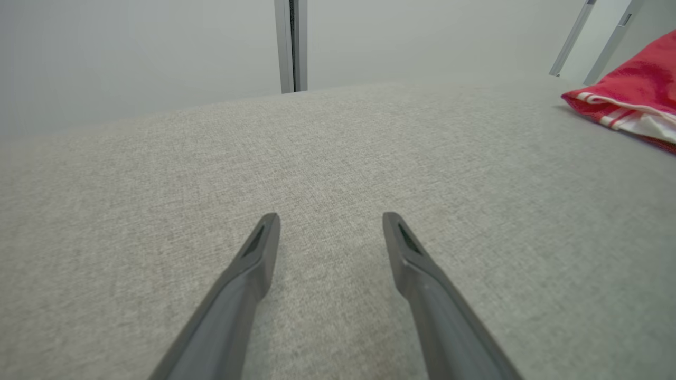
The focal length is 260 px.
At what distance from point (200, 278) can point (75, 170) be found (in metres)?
0.13

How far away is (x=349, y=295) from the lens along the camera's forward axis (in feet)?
0.33

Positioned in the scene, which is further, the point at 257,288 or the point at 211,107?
the point at 211,107

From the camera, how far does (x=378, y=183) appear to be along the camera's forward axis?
0.15 m

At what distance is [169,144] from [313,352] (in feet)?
0.56

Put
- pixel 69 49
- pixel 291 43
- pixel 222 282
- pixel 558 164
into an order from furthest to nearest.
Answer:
1. pixel 291 43
2. pixel 69 49
3. pixel 558 164
4. pixel 222 282

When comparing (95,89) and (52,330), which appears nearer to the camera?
(52,330)

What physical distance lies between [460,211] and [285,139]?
0.408 ft

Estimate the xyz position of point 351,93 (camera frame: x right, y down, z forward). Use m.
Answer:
(0.015, -0.116, 0.272)

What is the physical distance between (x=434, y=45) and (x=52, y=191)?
2.538 ft

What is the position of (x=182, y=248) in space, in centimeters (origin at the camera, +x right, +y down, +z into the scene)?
(-6.8, 2.0, 11.2)

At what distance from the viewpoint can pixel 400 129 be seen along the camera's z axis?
0.21 meters

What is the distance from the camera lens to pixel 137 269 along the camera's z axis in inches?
4.07

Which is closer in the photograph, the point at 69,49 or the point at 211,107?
the point at 211,107

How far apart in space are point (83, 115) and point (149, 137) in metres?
0.38

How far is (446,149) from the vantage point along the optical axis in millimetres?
186

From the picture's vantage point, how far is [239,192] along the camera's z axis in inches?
5.52

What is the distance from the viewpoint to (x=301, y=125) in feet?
0.67

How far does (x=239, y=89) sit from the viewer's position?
514mm

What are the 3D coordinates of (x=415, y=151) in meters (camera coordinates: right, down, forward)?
(0.055, -0.036, 0.181)

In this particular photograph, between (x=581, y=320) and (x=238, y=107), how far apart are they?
0.883ft

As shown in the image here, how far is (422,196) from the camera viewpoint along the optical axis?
145 mm

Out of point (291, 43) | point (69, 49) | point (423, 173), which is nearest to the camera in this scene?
point (423, 173)
